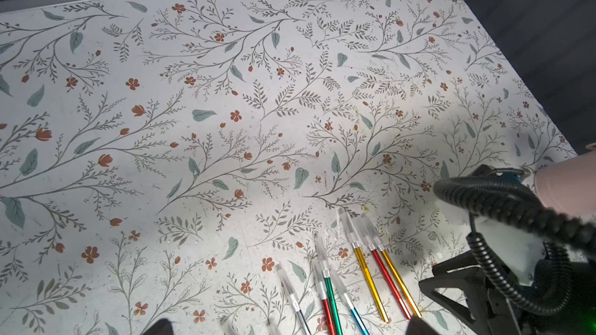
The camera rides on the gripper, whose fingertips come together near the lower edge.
Input: lateral offset of the cap near column 278, row 267 from the end effector's fingertips. (Unit: m)
Output: Left 0.009 meters
Input: If the end effector travels 0.07 meters straight along where it's pointed, does it stop short of the cap near column 278, row 267?
(A) Yes (B) No
Output: (A) Yes
